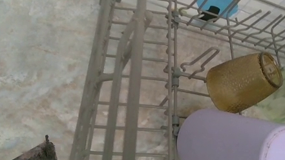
[request] How big is the amber cup @ 241,80 along its longest side? Round it.
[reply] about 10cm
[request] Could you check which is nearer to the camera, the amber cup @ 241,80 or the lilac cup @ 234,151?
[reply] the lilac cup
[request] How far should the jaws open to grab the amber cup @ 241,80? Round it.
[reply] about 7cm
